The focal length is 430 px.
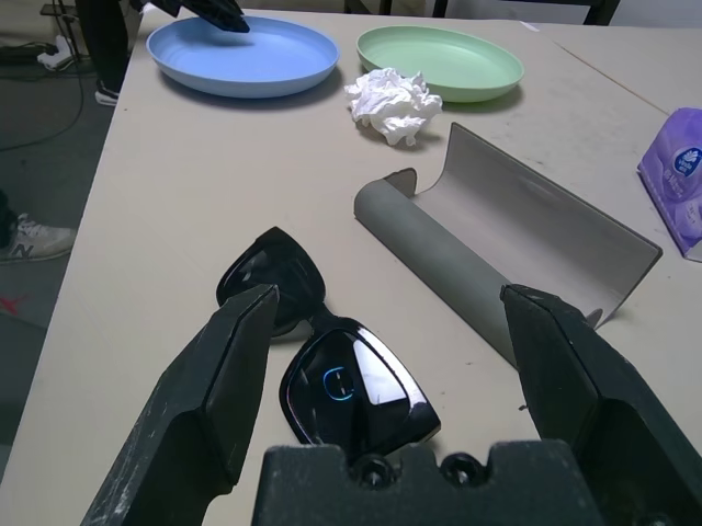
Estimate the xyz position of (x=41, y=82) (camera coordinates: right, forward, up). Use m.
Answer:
(-1.431, 2.008, 0.837)

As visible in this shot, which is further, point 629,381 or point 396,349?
point 396,349

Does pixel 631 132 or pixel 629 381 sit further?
pixel 631 132

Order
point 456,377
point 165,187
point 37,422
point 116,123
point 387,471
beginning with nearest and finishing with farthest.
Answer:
1. point 387,471
2. point 37,422
3. point 456,377
4. point 165,187
5. point 116,123

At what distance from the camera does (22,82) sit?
1.988m

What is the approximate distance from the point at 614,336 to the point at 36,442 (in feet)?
0.922

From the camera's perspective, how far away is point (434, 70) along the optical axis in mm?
493

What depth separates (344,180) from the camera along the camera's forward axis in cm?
31.9

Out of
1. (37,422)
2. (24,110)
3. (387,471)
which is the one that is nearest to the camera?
(387,471)

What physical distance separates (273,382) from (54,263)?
1.337 meters

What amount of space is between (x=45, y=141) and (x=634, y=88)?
6.334ft

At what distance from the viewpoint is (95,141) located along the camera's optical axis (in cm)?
171.6

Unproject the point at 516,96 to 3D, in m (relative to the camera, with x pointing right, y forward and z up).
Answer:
(0.190, 0.480, 0.183)

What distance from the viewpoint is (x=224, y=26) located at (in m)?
0.470

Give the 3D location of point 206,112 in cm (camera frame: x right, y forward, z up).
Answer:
(-11.9, 36.9, 12.7)

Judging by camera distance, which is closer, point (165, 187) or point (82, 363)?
point (82, 363)

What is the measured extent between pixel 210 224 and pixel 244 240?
1.02 inches

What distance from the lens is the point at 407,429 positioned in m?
0.172

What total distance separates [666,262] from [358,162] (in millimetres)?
230

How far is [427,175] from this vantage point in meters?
0.340

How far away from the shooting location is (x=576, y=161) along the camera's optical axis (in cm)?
38.7

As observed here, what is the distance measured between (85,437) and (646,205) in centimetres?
40.5

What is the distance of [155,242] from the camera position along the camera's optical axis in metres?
0.248
